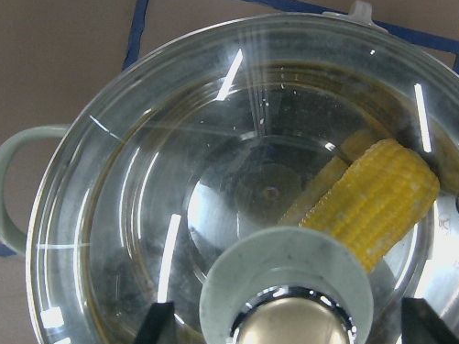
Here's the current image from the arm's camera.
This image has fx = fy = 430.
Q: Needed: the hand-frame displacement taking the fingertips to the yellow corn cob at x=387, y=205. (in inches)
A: You'd move 2.4 in right, 0.9 in up and 3.2 in forward.
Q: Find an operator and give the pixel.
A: The camera can't see the operator from here.
